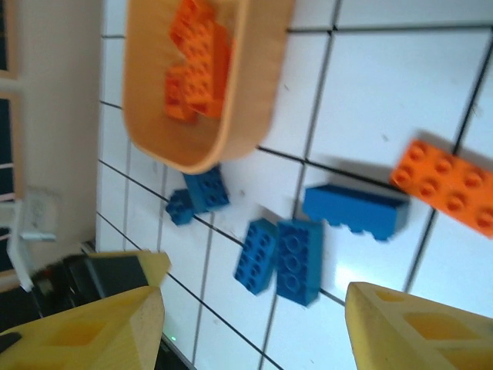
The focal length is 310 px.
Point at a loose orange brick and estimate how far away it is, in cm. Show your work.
Pixel: (450, 185)
Edge pixels: (439, 210), (466, 160)
Size in the image = √((466 - 439)² + (210 - 160)²) = 57 px
Real size ≈ 3.2 cm
Depth = focal length · real size / size in the image = 310 · 3.2 / 57 = 17.4 cm
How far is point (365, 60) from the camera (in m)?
0.210
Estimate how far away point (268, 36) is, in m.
0.225
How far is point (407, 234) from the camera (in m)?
0.203
